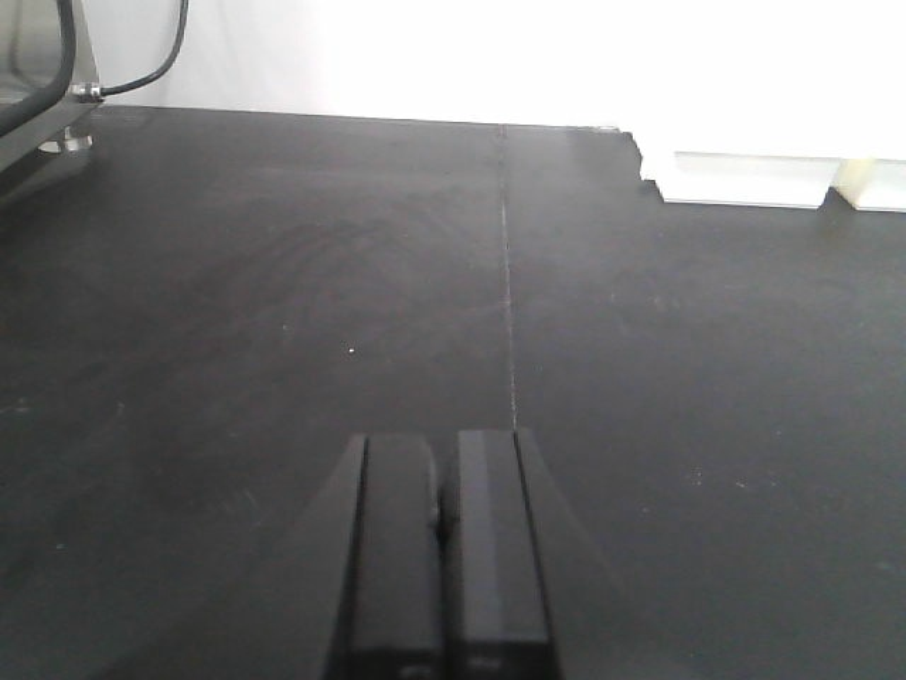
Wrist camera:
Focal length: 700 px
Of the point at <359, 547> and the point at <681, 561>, the point at <681, 561> is lower.
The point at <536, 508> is 0.170 metres above the table.
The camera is 0.241 metres above the table.
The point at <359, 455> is 0.166 metres above the table.
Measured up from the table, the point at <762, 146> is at 0.059 metres.
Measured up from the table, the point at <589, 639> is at 0.178 metres.
